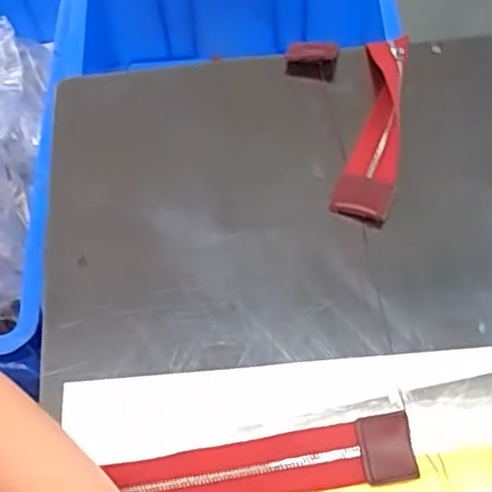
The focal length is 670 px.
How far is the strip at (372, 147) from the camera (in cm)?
43.9
